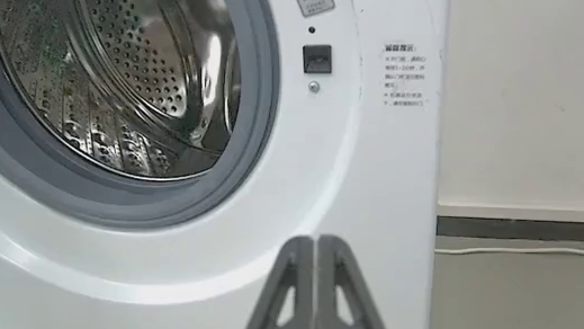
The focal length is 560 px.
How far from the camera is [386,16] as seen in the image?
392 millimetres

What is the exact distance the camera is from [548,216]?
983 mm

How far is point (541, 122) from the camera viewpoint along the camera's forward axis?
3.036 ft

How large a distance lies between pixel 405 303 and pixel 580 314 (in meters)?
0.494

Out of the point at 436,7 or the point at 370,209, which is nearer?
the point at 436,7

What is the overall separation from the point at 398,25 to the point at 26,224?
16.88 inches

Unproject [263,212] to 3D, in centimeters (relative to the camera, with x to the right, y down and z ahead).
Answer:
(-2.5, 4.4, 50.4)

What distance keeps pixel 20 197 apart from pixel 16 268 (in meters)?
0.080

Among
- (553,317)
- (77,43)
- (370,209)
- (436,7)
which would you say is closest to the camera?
(436,7)

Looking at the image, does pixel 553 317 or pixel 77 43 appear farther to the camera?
pixel 553 317

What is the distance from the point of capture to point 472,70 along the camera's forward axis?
92.0cm

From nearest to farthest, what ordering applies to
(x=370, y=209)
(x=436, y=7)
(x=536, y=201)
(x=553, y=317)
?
(x=436, y=7), (x=370, y=209), (x=553, y=317), (x=536, y=201)

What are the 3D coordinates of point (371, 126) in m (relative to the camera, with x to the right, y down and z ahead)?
(0.061, -0.029, 0.426)

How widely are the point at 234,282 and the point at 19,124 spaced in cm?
28.6

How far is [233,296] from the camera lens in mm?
531

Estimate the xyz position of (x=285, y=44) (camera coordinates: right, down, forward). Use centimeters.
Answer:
(-0.5, -9.2, 43.7)

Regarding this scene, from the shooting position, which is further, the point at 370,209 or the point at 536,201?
the point at 536,201

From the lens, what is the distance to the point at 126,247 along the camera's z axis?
559 mm

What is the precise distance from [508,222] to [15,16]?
84.4 cm

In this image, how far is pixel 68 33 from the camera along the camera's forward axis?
2.284 ft

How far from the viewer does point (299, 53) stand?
437mm

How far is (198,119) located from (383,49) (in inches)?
21.28

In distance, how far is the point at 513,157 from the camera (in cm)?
96.0
